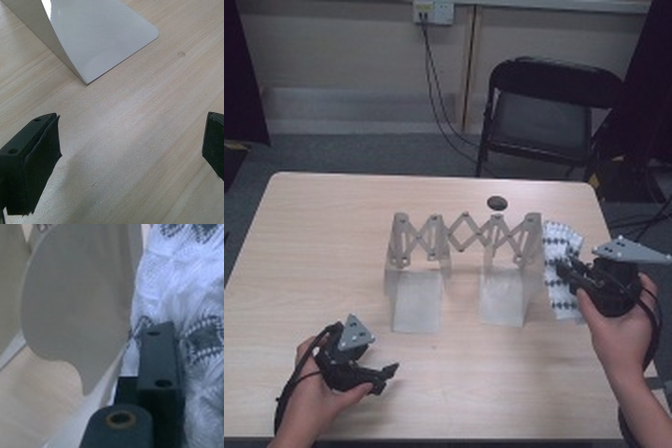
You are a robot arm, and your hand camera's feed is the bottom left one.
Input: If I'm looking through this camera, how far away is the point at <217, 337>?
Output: About 0.083 meters.
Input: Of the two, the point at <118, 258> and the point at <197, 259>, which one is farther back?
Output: The point at <118, 258>.
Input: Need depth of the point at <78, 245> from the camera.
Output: About 0.222 meters.
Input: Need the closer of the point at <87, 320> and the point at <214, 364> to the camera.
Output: The point at <214, 364>.
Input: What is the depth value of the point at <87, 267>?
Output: About 0.235 meters.
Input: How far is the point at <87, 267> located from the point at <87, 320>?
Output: About 0.036 meters.
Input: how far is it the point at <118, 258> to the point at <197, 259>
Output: About 0.171 meters.
